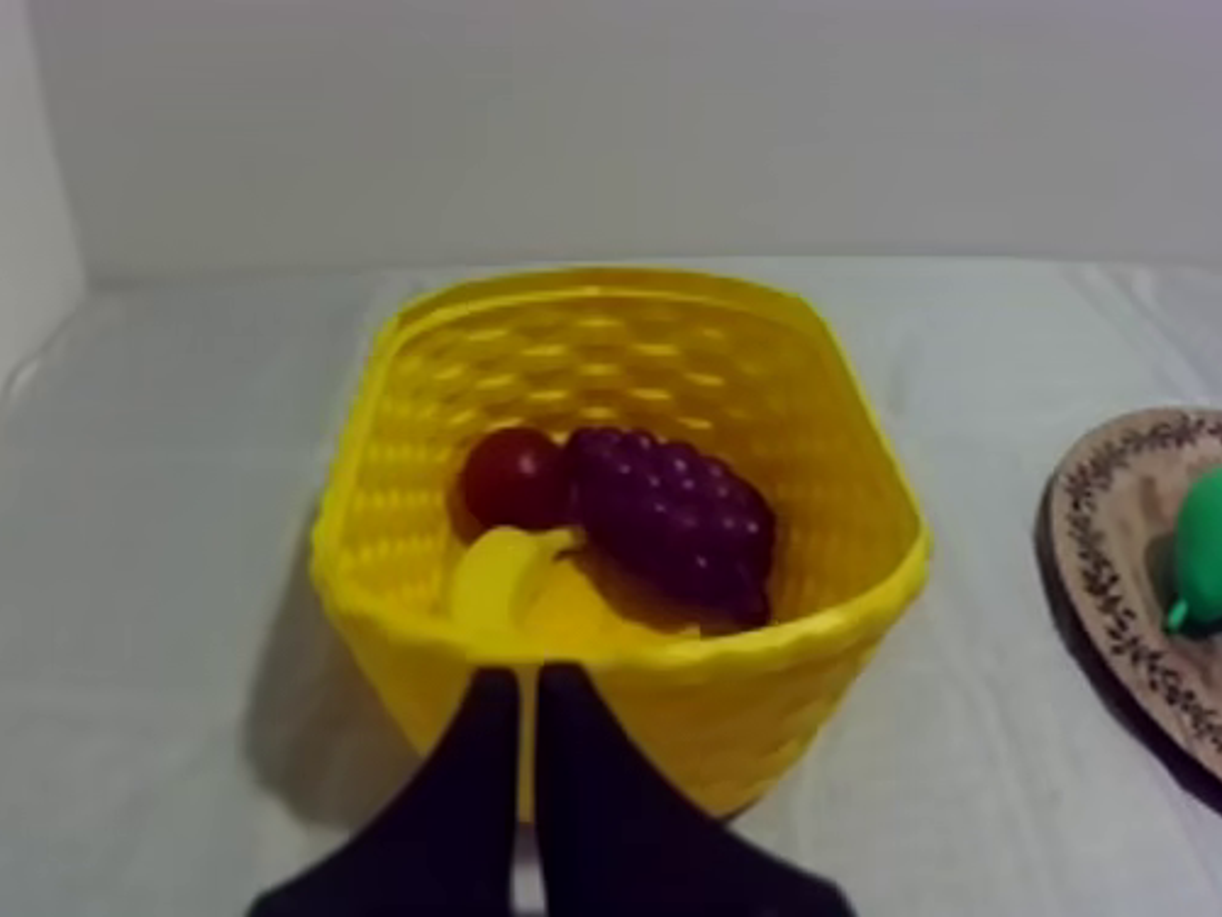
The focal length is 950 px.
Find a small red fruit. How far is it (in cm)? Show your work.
Position in the image: (510, 476)
Endpoints: (459, 480), (564, 476)
Apparent size = √((564 − 459)² + (480 − 476)²) = 105 px
Physical size ≈ 4.6 cm
Depth = focal length × physical size ÷ apparent size = 950 × 4.6 ÷ 105 = 41.6 cm
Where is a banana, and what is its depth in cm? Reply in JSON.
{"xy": [515, 586], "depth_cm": 37.2}
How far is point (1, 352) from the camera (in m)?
0.580
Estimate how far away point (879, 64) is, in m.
0.595
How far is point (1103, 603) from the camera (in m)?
0.348
